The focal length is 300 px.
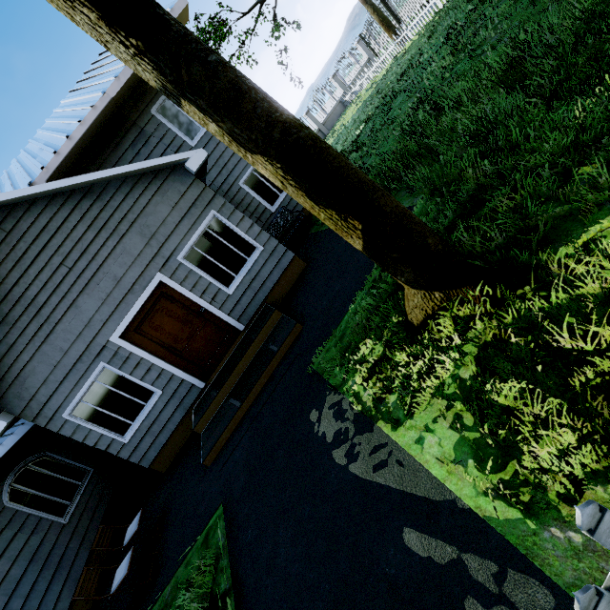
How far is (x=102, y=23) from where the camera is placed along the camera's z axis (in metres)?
1.92

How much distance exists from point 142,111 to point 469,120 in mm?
8537

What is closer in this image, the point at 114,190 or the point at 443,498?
the point at 443,498

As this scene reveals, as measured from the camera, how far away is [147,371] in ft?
22.1

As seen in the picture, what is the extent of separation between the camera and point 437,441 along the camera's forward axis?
7.89 feet

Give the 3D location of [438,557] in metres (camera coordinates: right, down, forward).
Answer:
(0.86, 1.62, 1.96)

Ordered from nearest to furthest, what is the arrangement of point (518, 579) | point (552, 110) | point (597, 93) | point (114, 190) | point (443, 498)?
1. point (518, 579)
2. point (443, 498)
3. point (597, 93)
4. point (552, 110)
5. point (114, 190)

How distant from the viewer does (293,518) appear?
311cm

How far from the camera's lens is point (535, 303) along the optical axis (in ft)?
7.94

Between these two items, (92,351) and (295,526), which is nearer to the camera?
(295,526)

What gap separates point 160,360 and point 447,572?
639 centimetres

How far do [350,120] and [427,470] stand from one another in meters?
18.1

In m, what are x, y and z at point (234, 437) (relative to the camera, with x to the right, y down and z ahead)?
(-1.21, 2.29, 5.26)

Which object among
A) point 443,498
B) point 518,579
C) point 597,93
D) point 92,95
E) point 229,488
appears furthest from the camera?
point 92,95

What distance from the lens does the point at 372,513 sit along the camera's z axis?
2.47 metres

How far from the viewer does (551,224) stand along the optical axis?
2.71 m

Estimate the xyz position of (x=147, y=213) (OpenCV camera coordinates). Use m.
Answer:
(-3.29, -1.92, 6.36)

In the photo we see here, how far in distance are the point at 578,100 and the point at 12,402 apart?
1003cm

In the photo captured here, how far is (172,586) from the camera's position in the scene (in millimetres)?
4145

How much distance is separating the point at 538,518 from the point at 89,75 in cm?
1544

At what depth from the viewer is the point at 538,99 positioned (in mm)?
3777

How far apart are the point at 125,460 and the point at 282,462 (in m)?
8.49

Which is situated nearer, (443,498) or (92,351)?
(443,498)
